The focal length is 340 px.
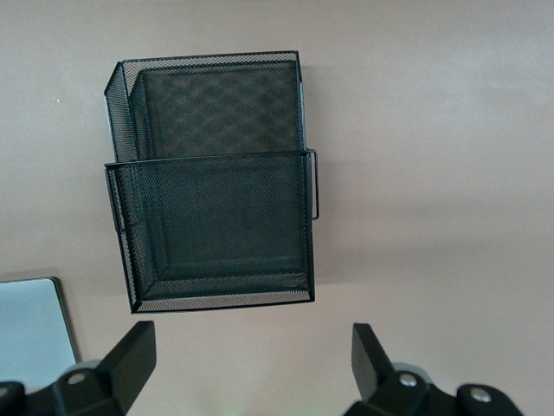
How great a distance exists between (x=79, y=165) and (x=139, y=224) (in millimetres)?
177

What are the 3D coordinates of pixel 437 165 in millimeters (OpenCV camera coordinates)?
(266, -73, 559)

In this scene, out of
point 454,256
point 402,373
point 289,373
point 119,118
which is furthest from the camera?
point 289,373

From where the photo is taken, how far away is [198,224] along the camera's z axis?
570mm

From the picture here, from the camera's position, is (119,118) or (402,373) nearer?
(402,373)

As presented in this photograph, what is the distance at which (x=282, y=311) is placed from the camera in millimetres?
611

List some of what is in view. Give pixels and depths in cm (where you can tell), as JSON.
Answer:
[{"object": "closed grey laptop", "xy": [30, 329], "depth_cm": 60.5}, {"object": "black two-tier mesh basket", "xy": [217, 182]}]

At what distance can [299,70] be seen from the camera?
45.4 centimetres

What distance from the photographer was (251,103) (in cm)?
53.2

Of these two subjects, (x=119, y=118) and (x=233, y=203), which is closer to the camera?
(x=119, y=118)

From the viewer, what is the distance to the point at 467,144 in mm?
552

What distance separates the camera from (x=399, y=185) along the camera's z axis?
565mm

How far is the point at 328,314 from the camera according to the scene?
2.013 ft

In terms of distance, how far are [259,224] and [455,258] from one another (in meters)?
0.356

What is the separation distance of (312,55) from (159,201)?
1.115ft

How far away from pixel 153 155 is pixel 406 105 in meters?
0.418

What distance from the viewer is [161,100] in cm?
52.8

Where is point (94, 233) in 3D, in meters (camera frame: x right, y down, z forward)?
(-0.318, 0.042, 0.574)
